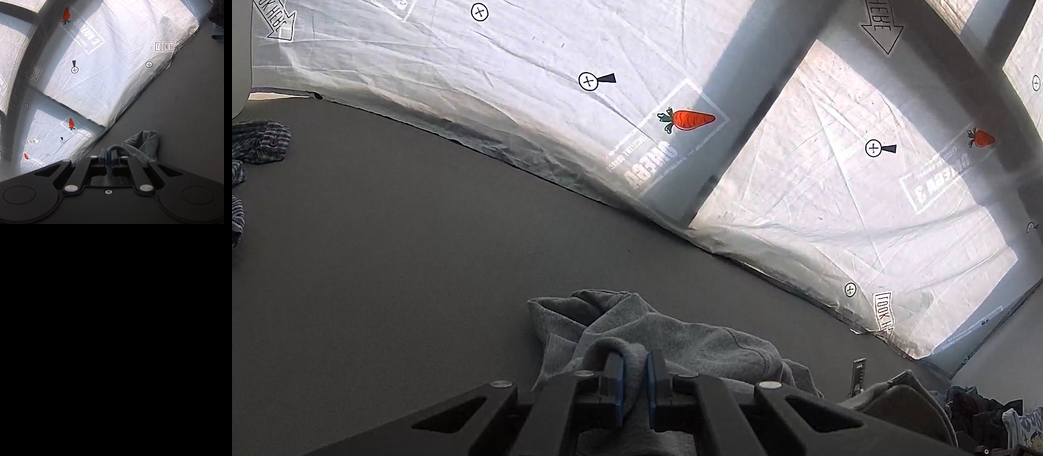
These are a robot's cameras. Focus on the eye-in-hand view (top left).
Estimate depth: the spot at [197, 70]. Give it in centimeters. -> Close to 31.8 centimeters.
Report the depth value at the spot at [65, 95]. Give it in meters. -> That's 0.524 meters.
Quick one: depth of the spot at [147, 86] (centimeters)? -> It's roughly 52.3 centimeters from the lens.
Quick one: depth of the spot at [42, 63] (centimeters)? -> Looks like 43.5 centimeters.
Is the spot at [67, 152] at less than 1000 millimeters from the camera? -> Yes.
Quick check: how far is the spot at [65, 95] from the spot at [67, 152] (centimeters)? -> ~38.9 centimeters
